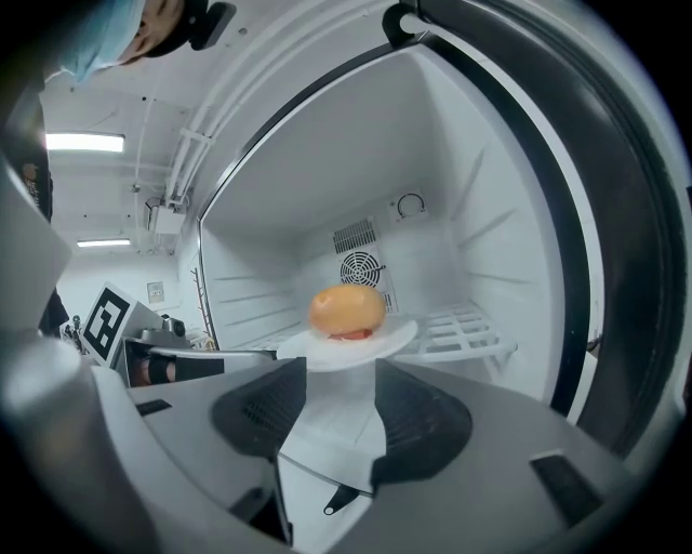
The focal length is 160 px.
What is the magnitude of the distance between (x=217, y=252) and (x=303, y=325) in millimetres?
242

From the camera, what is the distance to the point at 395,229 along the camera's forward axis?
0.274 m

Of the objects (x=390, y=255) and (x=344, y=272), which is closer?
(x=390, y=255)

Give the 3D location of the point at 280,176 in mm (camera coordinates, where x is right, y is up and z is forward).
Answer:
(-80, 133, 189)

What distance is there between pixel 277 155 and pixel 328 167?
6.7 centimetres

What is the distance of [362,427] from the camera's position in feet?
0.689

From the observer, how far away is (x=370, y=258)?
299mm

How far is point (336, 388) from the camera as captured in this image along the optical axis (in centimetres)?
33.5

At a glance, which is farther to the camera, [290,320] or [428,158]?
[290,320]

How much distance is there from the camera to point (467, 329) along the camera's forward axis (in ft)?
0.430

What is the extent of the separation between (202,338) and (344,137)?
108.65 inches

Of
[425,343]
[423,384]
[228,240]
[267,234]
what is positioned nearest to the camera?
[423,384]

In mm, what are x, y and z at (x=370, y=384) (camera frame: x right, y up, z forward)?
(62, -228, 310)

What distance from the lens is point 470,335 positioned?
11.7cm

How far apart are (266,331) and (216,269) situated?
0.490ft

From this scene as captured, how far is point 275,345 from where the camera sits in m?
0.245

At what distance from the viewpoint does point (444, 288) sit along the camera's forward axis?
241mm

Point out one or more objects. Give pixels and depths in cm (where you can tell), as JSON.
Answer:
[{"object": "white plate", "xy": [382, 340]}, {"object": "golden bun", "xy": [347, 310], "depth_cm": 15.3}, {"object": "round fan grille", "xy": [360, 268], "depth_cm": 30.8}, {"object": "white wire shelf", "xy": [462, 331]}]
